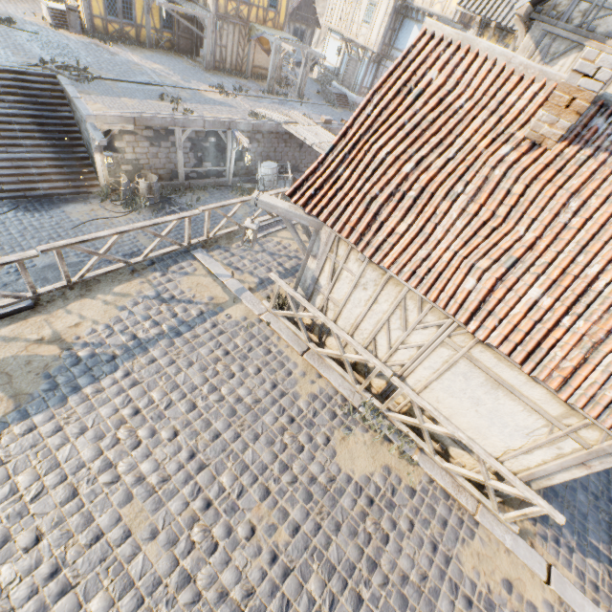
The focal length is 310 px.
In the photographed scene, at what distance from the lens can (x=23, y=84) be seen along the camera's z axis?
13.0 meters

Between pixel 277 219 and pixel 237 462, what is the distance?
25.8 feet

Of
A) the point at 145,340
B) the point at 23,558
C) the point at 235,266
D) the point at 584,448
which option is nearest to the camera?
the point at 23,558

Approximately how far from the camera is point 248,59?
72.8ft

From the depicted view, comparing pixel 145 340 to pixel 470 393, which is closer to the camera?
pixel 470 393

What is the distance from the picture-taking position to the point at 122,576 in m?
4.03

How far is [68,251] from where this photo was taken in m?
11.5

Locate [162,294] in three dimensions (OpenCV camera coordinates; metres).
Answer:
(-3.42, -0.28, 7.28)

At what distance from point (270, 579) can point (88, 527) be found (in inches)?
105

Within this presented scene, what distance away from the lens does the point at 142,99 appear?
14688mm

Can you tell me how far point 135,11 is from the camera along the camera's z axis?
19.4 meters

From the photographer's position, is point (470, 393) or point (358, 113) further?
point (358, 113)

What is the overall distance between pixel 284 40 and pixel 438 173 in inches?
841

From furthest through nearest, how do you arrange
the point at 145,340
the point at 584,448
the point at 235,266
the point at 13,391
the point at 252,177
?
1. the point at 252,177
2. the point at 235,266
3. the point at 145,340
4. the point at 13,391
5. the point at 584,448

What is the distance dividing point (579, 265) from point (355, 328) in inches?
149

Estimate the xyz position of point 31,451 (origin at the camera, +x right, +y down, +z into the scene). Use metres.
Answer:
(-4.14, 2.20, 4.61)

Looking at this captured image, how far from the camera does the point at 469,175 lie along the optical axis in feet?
17.1

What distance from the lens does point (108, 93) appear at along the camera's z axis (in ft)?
46.3

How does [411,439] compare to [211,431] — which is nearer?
[211,431]

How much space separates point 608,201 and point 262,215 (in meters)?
14.5

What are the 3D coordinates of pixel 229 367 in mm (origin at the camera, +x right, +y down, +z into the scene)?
(-1631, 1307, 6484)

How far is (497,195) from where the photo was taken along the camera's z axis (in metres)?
5.07

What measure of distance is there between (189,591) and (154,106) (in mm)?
17861
